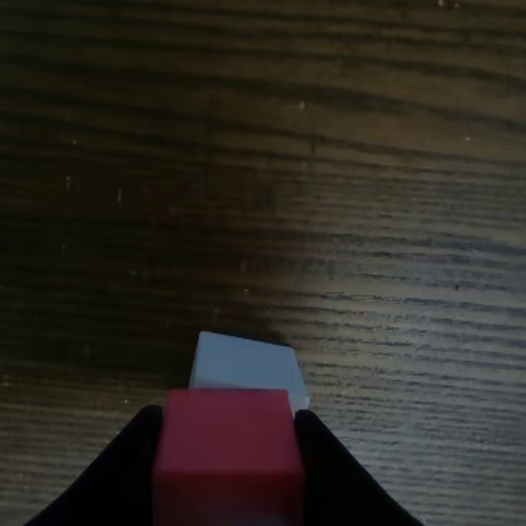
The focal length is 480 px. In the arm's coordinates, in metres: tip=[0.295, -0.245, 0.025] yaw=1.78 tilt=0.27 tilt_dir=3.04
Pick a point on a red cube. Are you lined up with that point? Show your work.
Red cube: at (221, 456)
Going straight down, the gripper lands at: (223, 439)
Error right in the image ≈ -0.001 m
Error up in the image ≈ 0.007 m (as if seen from straight overhead; perspective puts the point's pixel below the landing spot)
Image right, in the arm's axes = (cos(yaw), sin(yaw)) = (cos(1.78), sin(1.78)) = (-0.208, 0.978)
Image up, in the arm's axes = (-sin(yaw), cos(yaw)) = (-0.978, -0.208)
Move = error right * image right + error up * image up = -0.001 * (-0.208, 0.978) + 0.007 * (-0.978, -0.208) = (-0.007, -0.002) m
Target = tip + move = (0.295, -0.245) + (-0.007, -0.002) = (0.288, -0.247) m
Length of the move = sqrt((-0.007)^2 + (-0.002)^2) = 0.007 m
Lined up (within 0.02 m)? 0.007 < 0.02, so yes
